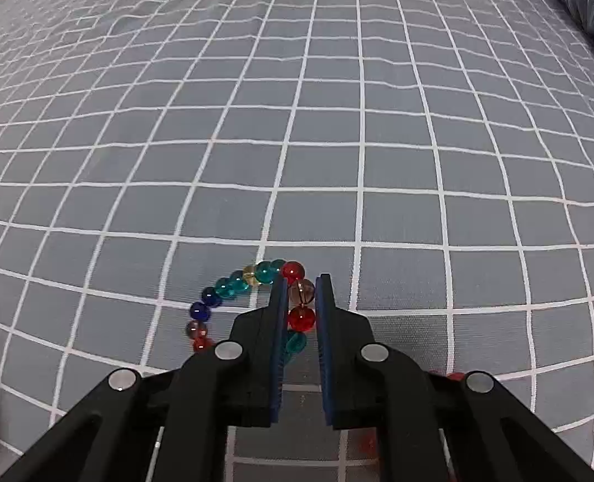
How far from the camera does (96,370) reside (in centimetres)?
14.8

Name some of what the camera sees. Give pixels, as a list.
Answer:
- multicoloured bead bracelet (235, 285)

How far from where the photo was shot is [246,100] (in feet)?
0.79

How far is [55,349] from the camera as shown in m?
0.15

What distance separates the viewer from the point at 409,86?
24.5 centimetres

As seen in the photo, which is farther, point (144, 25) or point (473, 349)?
point (144, 25)

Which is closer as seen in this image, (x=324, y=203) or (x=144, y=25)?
(x=324, y=203)

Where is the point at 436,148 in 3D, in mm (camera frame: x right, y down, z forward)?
(95, -61, 211)

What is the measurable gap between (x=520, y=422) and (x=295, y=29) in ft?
1.15

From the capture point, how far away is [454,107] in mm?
231

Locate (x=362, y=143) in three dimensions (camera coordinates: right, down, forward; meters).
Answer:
(0.043, -0.064, 0.215)

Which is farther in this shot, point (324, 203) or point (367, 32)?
point (367, 32)

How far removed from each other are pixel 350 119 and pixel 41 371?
25.8cm

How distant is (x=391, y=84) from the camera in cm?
24.6

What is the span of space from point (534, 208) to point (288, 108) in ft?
0.61

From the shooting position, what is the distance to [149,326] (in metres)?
0.16

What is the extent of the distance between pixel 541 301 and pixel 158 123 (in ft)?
0.92

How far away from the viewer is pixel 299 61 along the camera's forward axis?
264 mm
